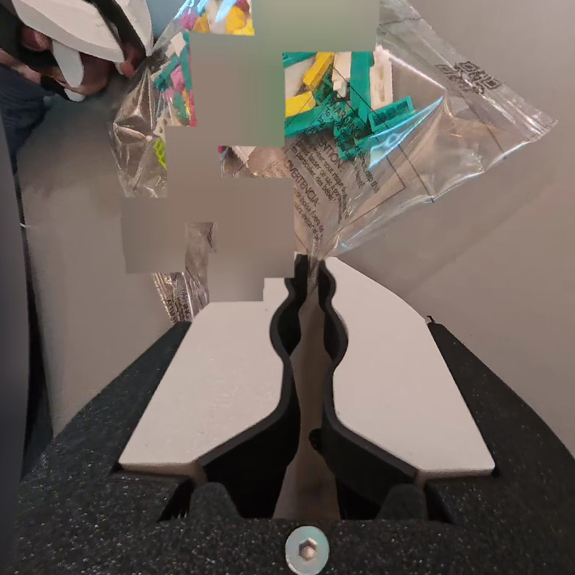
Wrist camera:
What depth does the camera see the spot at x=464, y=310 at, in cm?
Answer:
11.9cm or so.
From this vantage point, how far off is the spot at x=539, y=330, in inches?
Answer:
I'd estimate 4.1in.
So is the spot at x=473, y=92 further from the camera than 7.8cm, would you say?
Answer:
yep
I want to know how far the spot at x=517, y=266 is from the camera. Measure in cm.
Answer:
I'd say 11.1cm.
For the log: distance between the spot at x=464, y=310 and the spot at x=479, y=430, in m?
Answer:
Straight line: 0.059m.
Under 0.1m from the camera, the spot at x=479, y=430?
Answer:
yep
